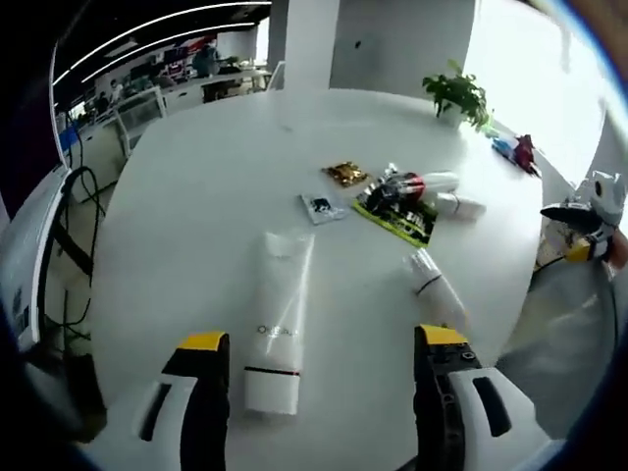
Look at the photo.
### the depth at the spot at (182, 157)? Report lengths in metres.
Relative to the camera, the spot at (182, 157) sits at a depth of 0.366 m.

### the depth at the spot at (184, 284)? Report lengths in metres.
Relative to the camera, the spot at (184, 284) sits at a depth of 0.190 m.

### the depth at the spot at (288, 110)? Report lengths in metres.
Relative to the camera, the spot at (288, 110) sits at a depth of 0.587 m.

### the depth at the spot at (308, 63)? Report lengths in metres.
Relative to the camera, the spot at (308, 63) sits at a depth of 2.102 m.

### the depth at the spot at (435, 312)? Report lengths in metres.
Relative to the camera, the spot at (435, 312) sits at a depth of 0.178 m.

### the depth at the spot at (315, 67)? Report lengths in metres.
Relative to the camera, the spot at (315, 67) sits at a depth of 2.193 m.

